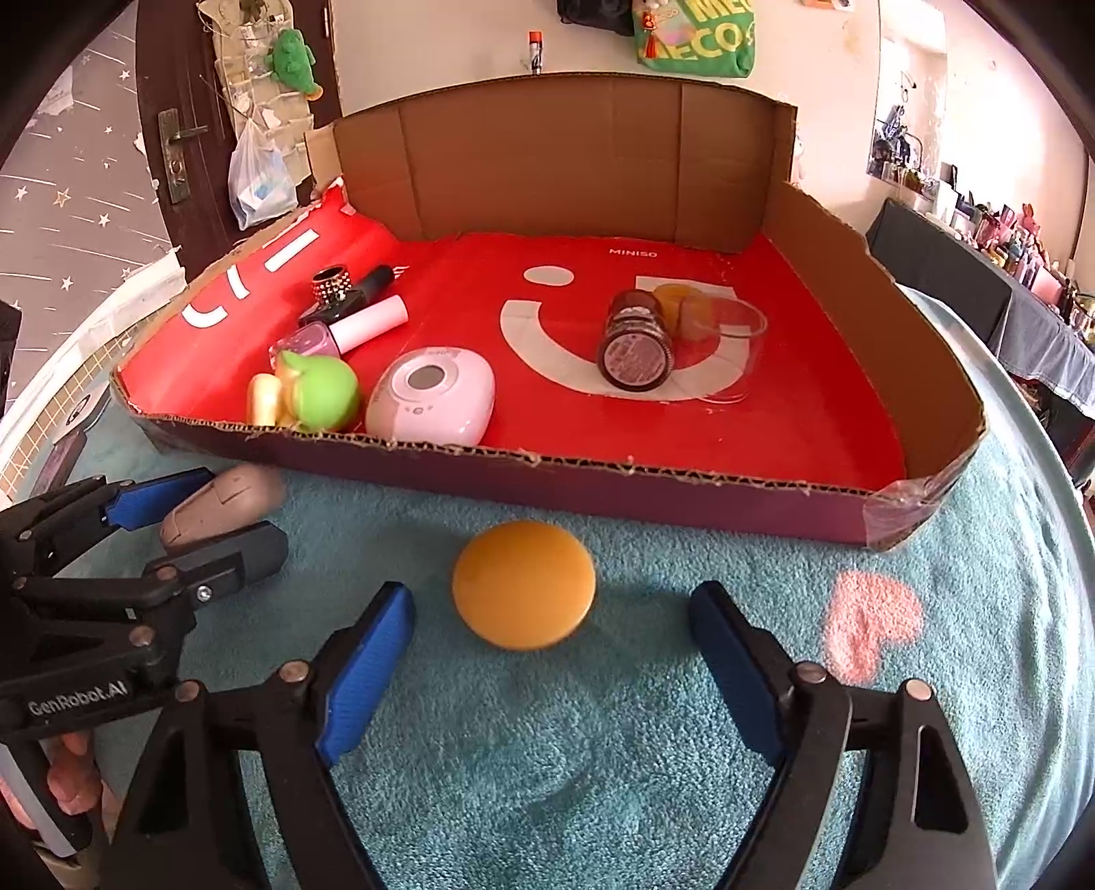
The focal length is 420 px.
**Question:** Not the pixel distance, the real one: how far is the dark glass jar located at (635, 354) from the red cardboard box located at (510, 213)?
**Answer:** 8.5 inches

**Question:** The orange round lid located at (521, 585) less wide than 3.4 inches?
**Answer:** Yep

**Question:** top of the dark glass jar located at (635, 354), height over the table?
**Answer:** 1.4 inches

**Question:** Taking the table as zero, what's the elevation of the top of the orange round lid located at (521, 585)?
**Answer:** 0.7 inches

